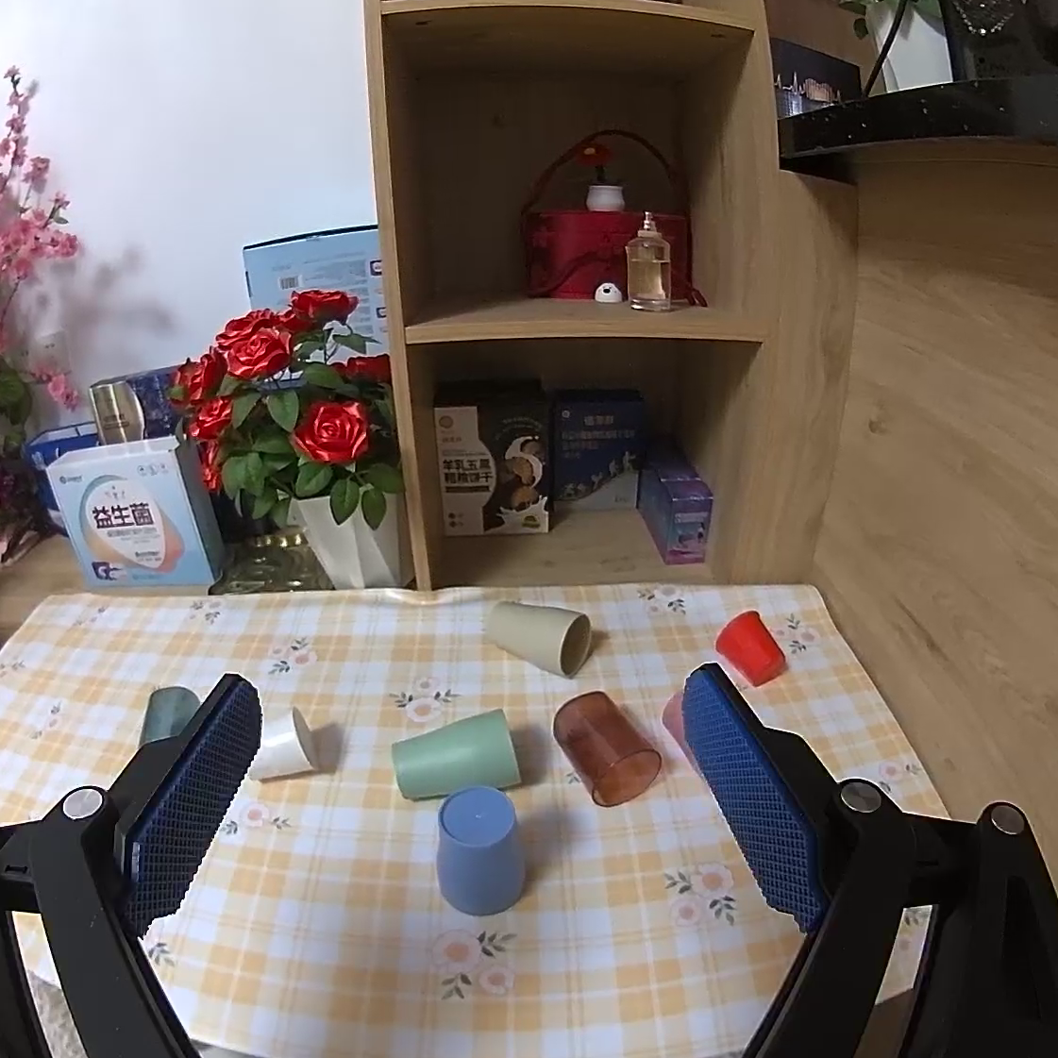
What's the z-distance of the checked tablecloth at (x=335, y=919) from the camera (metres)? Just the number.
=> 0.379
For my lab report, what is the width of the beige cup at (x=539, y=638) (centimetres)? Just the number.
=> 6.4
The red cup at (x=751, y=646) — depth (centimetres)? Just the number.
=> 57.0
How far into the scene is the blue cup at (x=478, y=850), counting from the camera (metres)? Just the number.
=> 0.344
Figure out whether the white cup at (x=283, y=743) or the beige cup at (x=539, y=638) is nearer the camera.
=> white cup
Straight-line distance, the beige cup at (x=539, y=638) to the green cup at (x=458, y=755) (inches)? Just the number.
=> 7.1
